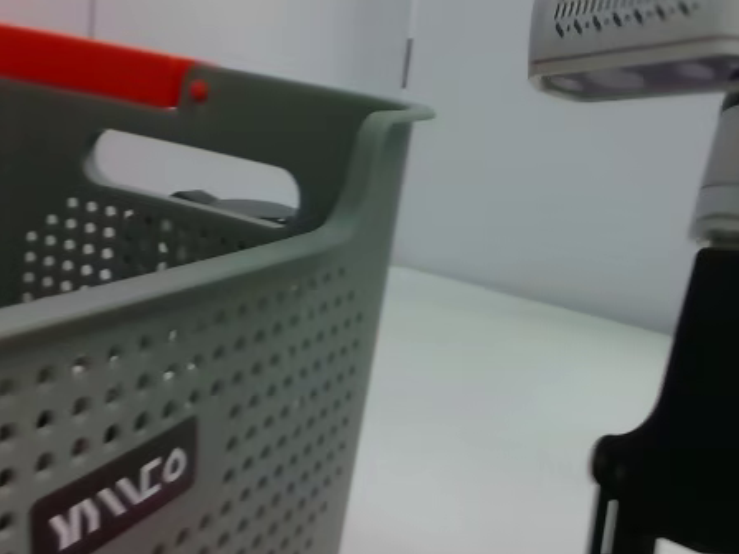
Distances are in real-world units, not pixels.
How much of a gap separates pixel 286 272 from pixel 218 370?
38mm

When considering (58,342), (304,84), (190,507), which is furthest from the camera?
(304,84)

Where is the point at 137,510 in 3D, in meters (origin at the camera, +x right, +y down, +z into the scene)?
(-0.058, 0.059, 0.257)

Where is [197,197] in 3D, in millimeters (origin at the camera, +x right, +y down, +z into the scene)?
(-89, -41, 524)

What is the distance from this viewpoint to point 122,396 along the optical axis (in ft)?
0.794

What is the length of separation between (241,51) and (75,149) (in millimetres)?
233

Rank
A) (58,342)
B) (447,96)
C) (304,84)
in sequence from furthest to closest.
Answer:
1. (447,96)
2. (304,84)
3. (58,342)

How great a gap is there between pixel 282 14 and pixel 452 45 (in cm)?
21.7

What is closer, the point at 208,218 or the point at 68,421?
the point at 68,421

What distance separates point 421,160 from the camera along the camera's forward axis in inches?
36.12

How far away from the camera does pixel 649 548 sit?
320 millimetres

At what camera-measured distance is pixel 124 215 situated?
468mm

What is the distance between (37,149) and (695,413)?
12.74 inches

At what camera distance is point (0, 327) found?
0.649 feet

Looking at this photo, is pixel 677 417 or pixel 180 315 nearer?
pixel 180 315

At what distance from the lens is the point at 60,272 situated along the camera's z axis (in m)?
0.484

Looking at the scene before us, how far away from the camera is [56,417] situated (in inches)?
8.83

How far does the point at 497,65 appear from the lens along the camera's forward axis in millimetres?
869

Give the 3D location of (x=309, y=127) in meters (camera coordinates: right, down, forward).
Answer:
(-0.025, -0.062, 0.415)

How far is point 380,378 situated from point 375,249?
1.003ft

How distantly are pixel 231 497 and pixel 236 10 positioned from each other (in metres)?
0.440

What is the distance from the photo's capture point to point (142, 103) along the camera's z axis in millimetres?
456

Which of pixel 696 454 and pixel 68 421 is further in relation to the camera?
pixel 696 454
